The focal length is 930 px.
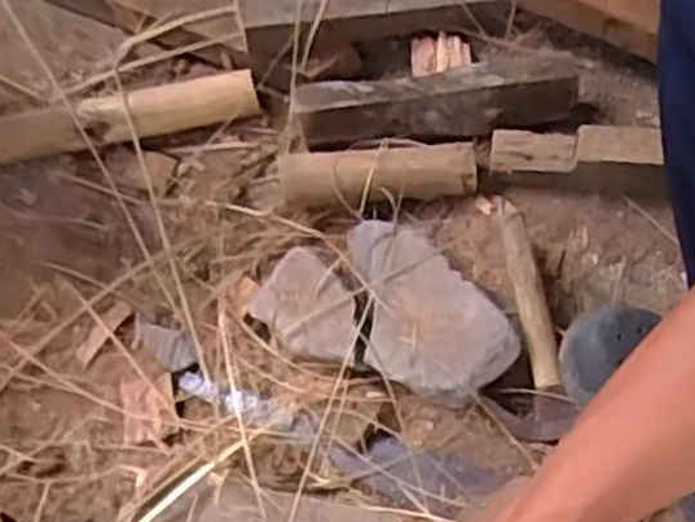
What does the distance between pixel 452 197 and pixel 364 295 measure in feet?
0.493

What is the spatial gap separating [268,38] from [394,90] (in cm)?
12.9

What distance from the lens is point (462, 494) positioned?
0.776 m

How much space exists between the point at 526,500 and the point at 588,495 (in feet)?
0.099

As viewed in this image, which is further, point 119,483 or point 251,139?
point 251,139

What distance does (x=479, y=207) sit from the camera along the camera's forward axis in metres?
0.913

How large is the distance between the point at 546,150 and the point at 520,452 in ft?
0.965

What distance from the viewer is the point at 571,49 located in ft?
3.219

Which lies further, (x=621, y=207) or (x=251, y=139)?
(x=251, y=139)

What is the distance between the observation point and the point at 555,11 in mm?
936

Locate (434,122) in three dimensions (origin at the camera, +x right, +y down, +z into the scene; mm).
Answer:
(88, -136, 930)

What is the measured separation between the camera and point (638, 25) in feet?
2.991

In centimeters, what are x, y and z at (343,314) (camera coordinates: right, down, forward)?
(-0.1, 4.7, 82.9)

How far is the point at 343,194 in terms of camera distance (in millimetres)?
886

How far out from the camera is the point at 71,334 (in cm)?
94.0

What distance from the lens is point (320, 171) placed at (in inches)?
35.17

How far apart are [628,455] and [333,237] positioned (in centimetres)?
55.0

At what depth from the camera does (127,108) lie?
0.973 meters

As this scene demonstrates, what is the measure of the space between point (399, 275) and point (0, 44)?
53.4cm

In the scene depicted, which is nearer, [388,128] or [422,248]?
[422,248]

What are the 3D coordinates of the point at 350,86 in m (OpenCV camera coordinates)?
(0.007, -0.167, 0.927)
